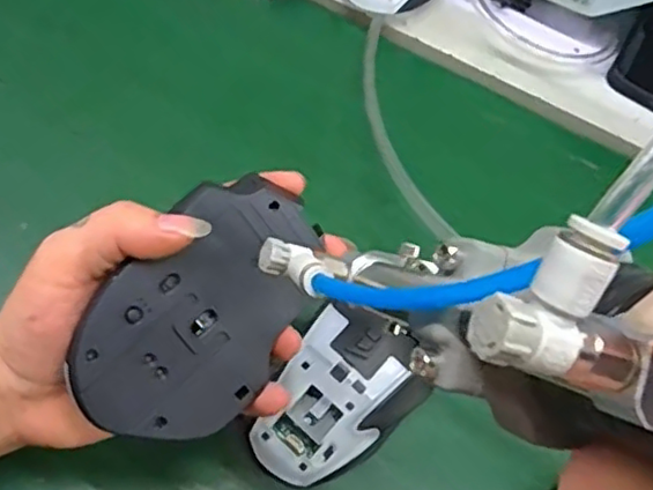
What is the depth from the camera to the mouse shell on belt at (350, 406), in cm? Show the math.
Edges: (392, 318), (292, 487)
True size parallel to the image plane ≈ 9.8 cm
Size in the image = sqrt((392 - 292)^2 + (487 - 318)^2) = 196 px
Focal length ≈ 710 px
Distance from the camera = focal length * true size / size in the image = 710 * 9.8 / 196 = 35.5 cm
